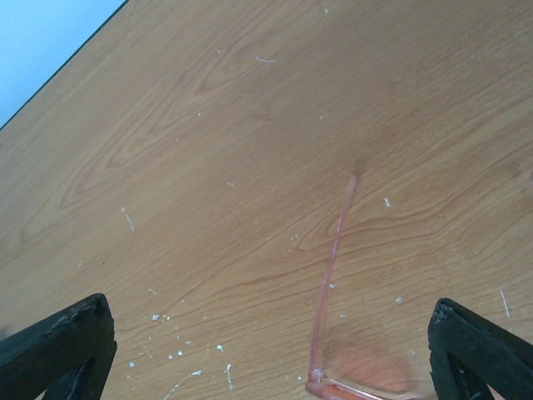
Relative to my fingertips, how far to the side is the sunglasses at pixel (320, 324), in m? Right: 0.038 m
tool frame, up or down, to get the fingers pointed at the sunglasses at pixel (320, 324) Down
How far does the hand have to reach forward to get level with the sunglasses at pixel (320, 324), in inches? Approx. 4.2 in
